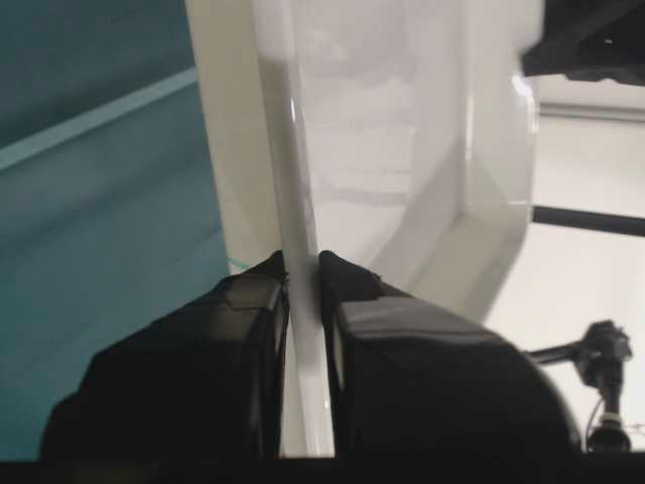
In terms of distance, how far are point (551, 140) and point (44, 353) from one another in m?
1.169

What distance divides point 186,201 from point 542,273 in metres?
1.134

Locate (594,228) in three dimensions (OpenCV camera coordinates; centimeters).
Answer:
(38.5, -1.3, 86.9)

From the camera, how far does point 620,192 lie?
136.8 centimetres

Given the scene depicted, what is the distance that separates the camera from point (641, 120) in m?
1.300

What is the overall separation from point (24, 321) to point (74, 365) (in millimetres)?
65

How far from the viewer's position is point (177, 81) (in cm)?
55.1

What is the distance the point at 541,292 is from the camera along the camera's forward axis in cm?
152.5

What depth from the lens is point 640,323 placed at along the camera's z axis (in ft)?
4.929

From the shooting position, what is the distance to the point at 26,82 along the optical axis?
1.398ft

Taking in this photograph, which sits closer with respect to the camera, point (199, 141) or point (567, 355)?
point (199, 141)

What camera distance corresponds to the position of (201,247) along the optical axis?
0.618 m

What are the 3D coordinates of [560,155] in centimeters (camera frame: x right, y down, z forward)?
(53.3, -17.5, 136.4)

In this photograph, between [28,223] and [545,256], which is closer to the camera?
[28,223]

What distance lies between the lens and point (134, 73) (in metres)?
0.507

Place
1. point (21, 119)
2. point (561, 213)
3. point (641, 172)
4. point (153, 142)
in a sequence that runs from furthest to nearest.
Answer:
point (641, 172) > point (561, 213) > point (153, 142) > point (21, 119)

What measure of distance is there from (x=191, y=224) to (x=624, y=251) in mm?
1175

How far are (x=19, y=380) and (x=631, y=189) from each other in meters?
1.286

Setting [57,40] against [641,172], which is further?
[641,172]

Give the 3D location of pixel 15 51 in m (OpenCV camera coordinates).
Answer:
(-0.193, -0.121, 0.416)

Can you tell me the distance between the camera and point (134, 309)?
0.551m

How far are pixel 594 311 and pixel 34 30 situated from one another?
1421 millimetres

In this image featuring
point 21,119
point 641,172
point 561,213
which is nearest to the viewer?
point 21,119
